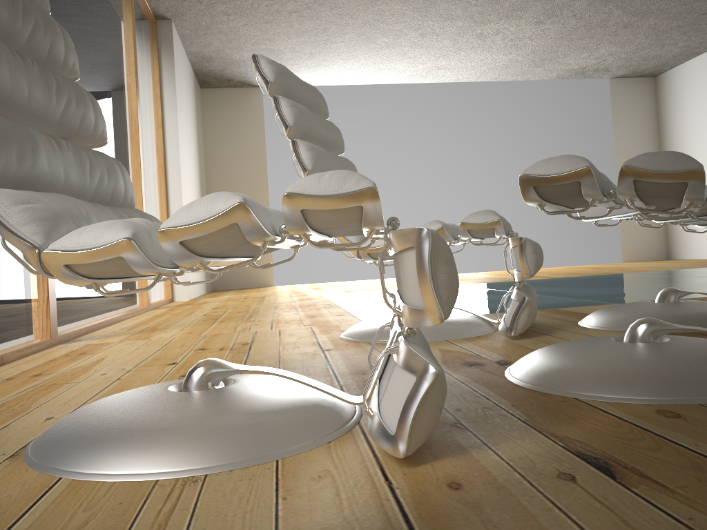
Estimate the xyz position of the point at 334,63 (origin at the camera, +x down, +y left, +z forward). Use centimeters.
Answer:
(-203, 21, 680)

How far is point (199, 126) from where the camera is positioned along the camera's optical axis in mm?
6988

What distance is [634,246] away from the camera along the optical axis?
8.08 meters

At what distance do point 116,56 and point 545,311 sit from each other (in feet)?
9.86

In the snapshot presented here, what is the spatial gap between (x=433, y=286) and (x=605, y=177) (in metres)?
0.77

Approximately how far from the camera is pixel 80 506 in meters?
0.71

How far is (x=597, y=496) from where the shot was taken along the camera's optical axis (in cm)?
65

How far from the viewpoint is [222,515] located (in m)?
0.66

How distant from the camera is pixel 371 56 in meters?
6.65

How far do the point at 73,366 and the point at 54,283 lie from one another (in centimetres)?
78

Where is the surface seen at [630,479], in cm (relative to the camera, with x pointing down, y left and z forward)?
(26, -31, 68)

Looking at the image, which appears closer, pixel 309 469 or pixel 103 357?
pixel 309 469

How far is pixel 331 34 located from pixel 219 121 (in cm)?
214

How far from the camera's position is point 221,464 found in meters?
0.81

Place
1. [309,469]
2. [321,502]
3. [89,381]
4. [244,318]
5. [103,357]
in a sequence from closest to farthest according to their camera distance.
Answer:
1. [321,502]
2. [309,469]
3. [89,381]
4. [103,357]
5. [244,318]

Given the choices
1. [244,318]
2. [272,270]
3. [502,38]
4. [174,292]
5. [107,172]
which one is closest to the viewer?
[107,172]

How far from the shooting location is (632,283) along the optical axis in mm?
3864

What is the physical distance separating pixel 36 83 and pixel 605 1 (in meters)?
5.64

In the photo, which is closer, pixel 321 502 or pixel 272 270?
pixel 321 502

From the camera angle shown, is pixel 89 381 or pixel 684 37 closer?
pixel 89 381

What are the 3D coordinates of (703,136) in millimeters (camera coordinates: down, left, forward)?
(-1319, -4205, 7359)

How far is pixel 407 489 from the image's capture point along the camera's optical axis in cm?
70

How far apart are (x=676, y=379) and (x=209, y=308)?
3374mm
